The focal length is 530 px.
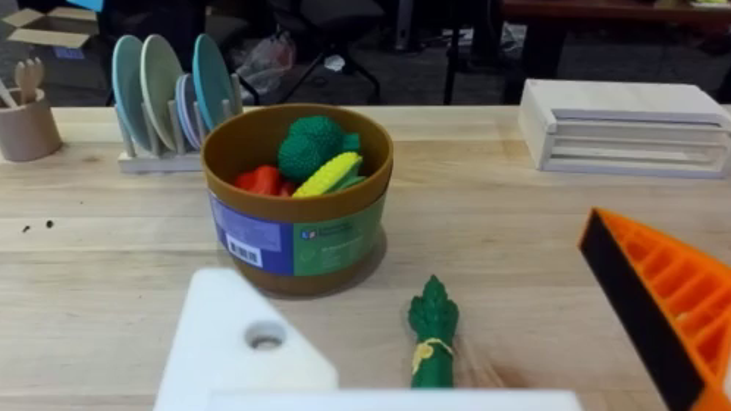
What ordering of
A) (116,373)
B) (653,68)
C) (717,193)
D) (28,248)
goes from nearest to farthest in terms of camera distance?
(116,373), (28,248), (717,193), (653,68)

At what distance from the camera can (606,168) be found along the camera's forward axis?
1.800ft

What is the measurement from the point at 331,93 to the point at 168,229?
2.414 m

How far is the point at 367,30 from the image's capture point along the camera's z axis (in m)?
2.366

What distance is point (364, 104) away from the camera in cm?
268.9

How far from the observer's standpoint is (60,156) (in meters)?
0.552

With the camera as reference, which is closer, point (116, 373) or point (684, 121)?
point (116, 373)

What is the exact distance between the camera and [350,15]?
2314mm

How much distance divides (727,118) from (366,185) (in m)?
0.404

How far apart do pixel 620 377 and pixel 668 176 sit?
0.912 ft

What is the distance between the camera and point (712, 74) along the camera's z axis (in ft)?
9.926

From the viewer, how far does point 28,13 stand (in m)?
2.836

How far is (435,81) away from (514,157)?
8.067 feet

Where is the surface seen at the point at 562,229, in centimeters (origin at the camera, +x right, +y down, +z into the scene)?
(17.2, 2.1, 47.7)

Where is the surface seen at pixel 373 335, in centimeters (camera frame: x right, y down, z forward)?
(0.5, 9.0, 37.3)

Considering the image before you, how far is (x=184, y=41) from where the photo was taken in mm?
1902

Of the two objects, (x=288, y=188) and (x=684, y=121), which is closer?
(x=288, y=188)
